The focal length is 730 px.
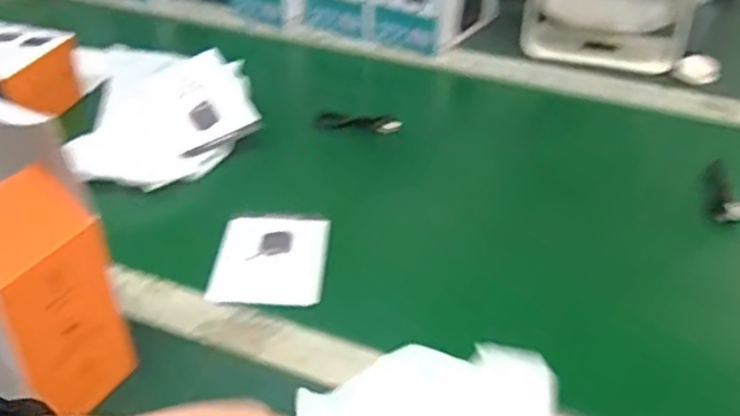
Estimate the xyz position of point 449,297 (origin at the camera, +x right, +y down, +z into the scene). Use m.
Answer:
(0.085, 0.094, 0.778)

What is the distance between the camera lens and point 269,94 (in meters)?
0.864

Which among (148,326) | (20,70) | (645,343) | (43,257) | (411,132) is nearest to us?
(43,257)

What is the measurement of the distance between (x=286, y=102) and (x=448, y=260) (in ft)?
0.858

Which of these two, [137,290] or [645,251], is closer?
[137,290]

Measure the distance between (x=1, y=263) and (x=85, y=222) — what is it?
4.3cm

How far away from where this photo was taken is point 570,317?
2.454ft

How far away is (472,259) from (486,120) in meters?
0.149

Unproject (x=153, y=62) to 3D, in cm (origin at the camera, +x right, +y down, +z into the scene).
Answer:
(-19.8, -13.3, 67.3)

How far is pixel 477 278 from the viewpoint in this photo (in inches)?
30.52

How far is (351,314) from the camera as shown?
2.560 feet

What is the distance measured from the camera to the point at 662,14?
2.409ft

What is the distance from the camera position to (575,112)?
0.757 meters

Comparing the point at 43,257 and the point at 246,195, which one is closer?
the point at 43,257

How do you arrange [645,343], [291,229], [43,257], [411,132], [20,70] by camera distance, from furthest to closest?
[411,132] > [645,343] > [20,70] > [291,229] > [43,257]

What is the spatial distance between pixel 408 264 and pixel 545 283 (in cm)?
14.3

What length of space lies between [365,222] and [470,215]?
112mm

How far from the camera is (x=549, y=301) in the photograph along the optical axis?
0.756 m

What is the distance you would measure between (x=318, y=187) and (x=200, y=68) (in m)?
0.198

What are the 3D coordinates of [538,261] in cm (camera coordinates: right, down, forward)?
(17.5, 5.6, 76.4)

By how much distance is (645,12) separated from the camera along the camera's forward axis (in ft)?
2.419

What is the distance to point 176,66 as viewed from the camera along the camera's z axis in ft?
2.199

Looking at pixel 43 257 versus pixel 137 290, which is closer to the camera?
pixel 43 257
